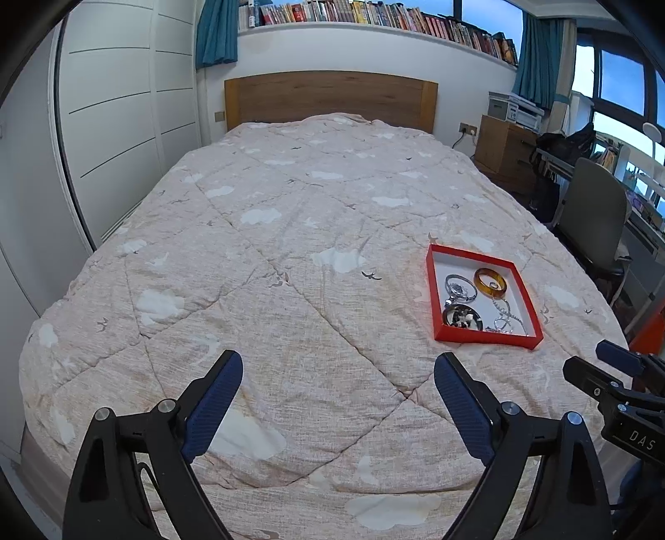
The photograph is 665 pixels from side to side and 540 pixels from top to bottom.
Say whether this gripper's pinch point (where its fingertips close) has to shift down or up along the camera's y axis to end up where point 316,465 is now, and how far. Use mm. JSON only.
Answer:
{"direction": "down", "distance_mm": 172}

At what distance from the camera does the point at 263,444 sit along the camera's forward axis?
247mm

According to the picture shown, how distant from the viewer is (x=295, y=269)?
45.9 centimetres

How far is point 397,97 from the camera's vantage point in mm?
1462

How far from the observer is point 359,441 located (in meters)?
0.257

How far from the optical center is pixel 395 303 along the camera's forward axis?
40.6cm

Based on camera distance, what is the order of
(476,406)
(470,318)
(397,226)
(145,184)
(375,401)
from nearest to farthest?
(476,406), (375,401), (470,318), (397,226), (145,184)

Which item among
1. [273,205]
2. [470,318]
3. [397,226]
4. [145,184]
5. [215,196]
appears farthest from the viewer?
[145,184]

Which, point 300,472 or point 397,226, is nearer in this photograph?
point 300,472

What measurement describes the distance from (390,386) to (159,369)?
0.330m

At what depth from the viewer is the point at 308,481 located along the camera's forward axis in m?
0.224

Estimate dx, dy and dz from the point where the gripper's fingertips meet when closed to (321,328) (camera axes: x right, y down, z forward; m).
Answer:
(-0.025, 0.033, 0.242)

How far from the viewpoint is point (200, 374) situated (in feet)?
1.001

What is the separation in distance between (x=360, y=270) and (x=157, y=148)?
4.847 feet

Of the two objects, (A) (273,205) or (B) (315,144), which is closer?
(A) (273,205)

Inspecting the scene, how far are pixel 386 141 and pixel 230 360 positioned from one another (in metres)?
1.411

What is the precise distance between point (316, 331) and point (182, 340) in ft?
0.690

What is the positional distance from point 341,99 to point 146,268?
170.5 cm

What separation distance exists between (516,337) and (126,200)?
1529 millimetres

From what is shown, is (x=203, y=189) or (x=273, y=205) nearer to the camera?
(x=273, y=205)

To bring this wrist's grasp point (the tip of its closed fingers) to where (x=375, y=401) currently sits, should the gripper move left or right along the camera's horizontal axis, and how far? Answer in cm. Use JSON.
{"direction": "right", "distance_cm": 4.7}

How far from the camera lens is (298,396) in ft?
0.978

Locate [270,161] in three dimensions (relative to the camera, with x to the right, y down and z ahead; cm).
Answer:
(-28.1, -50.6, 95.3)

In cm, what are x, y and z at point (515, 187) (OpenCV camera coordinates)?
(139.0, -74.6, 154.3)

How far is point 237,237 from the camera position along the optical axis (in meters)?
0.528

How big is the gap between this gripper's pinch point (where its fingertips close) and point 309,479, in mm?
212

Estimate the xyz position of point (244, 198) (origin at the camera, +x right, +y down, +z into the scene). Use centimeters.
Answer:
(-27.0, -24.5, 67.8)
